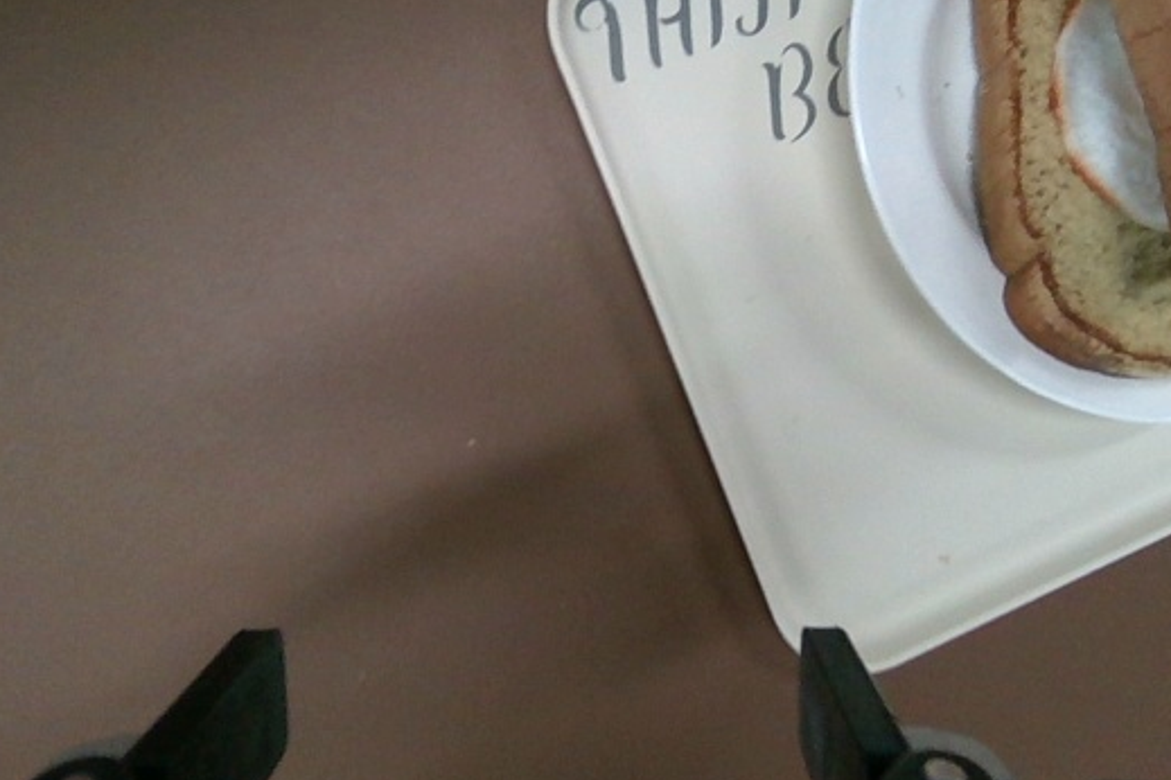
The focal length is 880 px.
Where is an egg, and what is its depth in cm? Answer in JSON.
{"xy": [1111, 107], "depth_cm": 27.0}
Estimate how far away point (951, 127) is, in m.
0.295
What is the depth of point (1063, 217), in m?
0.272
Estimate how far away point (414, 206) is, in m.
0.279
